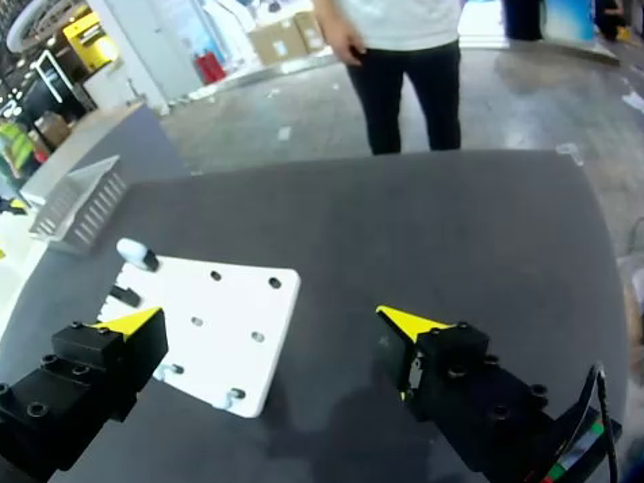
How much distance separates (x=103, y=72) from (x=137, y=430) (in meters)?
4.711

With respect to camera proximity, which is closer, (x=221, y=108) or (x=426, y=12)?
(x=426, y=12)

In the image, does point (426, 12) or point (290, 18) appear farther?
point (290, 18)

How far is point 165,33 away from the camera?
233.7 cm

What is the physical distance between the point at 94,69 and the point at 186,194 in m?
5.378

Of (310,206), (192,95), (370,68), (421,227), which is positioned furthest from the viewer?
(192,95)

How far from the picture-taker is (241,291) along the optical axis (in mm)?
305

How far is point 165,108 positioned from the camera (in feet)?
10.284

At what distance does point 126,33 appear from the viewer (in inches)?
84.83

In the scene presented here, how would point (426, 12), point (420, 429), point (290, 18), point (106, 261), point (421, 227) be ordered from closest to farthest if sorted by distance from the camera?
point (420, 429), point (421, 227), point (106, 261), point (426, 12), point (290, 18)

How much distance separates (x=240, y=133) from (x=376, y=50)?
5.621ft

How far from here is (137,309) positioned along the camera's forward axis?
1.069 ft

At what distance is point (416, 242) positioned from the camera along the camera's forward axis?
29.3cm

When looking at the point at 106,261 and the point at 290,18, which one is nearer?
the point at 106,261

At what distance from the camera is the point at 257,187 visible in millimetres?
415

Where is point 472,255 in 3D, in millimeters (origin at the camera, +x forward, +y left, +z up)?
(265, -155, -17)

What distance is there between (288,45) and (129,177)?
2.665 meters

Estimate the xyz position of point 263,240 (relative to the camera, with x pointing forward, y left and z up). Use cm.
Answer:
(34.9, 7.2, 0.1)

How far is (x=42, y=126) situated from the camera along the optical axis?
7.700ft

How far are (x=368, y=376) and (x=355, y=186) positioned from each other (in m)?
0.232

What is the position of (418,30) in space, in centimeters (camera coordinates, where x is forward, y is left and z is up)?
(51.3, -25.0, 48.2)

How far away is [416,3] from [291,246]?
597 mm

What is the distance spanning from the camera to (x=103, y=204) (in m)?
0.481
